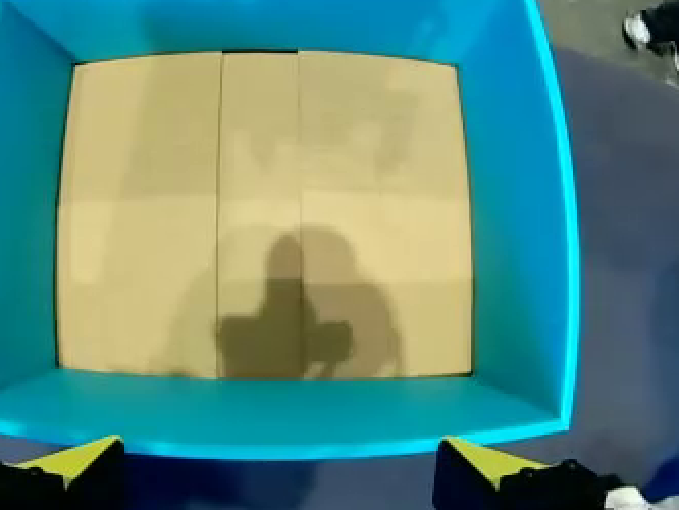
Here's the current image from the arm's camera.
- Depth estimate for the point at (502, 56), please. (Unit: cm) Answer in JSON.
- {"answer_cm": 28.0}
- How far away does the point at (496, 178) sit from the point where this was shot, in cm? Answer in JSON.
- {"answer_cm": 31.2}
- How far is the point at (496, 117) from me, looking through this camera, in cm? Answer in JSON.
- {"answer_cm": 30.4}
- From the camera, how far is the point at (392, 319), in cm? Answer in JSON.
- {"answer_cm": 34.4}
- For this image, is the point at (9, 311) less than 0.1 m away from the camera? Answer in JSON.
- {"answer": false}
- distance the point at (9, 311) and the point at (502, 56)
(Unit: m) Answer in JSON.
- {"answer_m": 0.402}
